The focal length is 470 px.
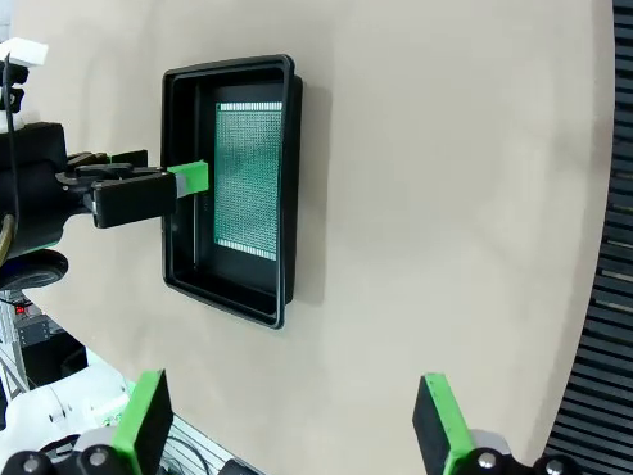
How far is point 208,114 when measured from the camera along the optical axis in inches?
14.62

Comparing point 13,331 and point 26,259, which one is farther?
point 13,331

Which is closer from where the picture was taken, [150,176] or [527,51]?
[527,51]

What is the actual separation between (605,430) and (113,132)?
1.714ft

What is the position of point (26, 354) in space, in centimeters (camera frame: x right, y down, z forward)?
(-156.7, 63.1, 208.6)

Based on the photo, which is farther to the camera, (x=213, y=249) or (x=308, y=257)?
(x=213, y=249)

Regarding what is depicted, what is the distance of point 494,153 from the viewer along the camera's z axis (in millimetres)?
241

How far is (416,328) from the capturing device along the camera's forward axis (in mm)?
289

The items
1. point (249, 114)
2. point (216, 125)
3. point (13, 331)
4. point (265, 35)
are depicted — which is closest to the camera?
point (265, 35)

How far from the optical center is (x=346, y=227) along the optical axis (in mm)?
310

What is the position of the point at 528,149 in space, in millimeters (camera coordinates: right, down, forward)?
(115, -48, 229)

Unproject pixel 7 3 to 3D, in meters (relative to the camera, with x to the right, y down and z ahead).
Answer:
(-2.225, -1.762, 2.508)

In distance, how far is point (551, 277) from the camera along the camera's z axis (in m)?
0.231

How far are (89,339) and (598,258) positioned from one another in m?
0.646

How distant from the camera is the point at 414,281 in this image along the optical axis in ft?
0.937

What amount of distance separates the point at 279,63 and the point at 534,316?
0.221 metres

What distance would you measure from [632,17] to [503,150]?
105mm

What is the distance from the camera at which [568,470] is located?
85 millimetres

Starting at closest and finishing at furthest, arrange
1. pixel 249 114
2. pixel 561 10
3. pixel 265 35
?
pixel 561 10
pixel 265 35
pixel 249 114

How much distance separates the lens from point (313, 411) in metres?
0.356

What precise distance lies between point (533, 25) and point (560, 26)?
1.5 centimetres

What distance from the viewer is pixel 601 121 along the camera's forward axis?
0.201m

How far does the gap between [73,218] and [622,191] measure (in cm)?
62.0
